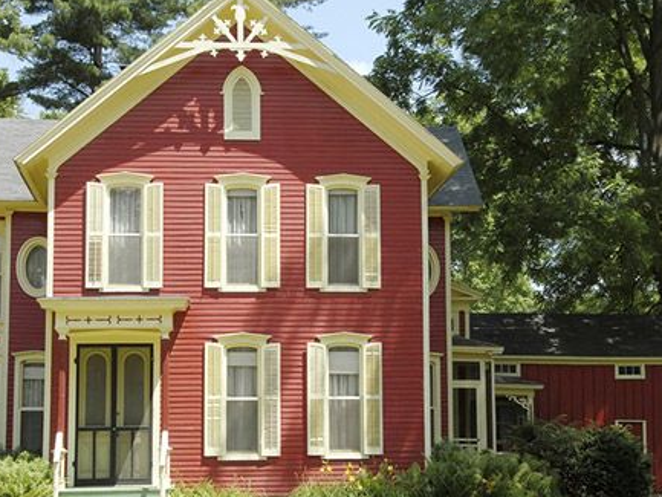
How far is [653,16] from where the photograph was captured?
104 feet

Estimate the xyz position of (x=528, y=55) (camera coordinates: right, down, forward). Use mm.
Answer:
(4953, -4838, 29429)

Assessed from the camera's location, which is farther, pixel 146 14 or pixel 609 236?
pixel 146 14

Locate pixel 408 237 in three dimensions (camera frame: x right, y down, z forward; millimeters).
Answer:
(1493, -204, 22355)

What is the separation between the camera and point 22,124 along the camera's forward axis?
88.5ft

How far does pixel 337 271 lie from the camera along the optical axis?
73.1 ft

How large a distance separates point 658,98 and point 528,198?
5.28 metres

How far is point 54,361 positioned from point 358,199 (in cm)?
649

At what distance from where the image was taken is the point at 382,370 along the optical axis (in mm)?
21901

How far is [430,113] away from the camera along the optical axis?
34.5m

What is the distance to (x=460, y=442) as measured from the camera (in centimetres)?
2517

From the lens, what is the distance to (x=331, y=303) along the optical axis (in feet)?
72.2

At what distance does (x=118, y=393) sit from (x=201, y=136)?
16.7 feet

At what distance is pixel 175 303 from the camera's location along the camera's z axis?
20563 mm

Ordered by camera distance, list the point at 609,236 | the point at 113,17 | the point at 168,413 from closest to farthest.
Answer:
the point at 168,413, the point at 609,236, the point at 113,17

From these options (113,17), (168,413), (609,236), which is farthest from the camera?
(113,17)

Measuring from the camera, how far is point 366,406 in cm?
2171

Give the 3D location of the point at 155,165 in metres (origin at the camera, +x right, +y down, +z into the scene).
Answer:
(-3.32, -1.56, 21.97)

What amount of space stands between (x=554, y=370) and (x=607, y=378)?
4.23 feet

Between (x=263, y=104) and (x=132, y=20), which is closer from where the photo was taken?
(x=263, y=104)

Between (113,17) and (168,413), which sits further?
(113,17)

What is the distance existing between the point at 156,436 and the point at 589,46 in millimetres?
14849

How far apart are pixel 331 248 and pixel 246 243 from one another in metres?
1.61
